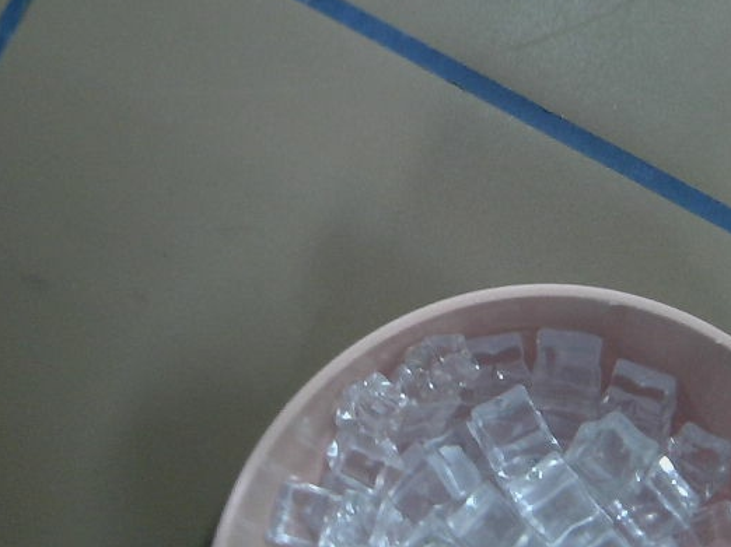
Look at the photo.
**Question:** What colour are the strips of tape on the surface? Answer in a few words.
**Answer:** Blue

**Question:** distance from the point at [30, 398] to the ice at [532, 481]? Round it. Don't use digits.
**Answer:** Twenty-two centimetres.

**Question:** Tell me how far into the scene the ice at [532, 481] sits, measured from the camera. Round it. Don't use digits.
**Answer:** Twenty-three centimetres.

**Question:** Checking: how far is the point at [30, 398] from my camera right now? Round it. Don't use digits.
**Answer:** Twenty-nine centimetres.

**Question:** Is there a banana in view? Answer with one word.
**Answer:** No

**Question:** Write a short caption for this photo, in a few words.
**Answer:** Clear cubes in a round container

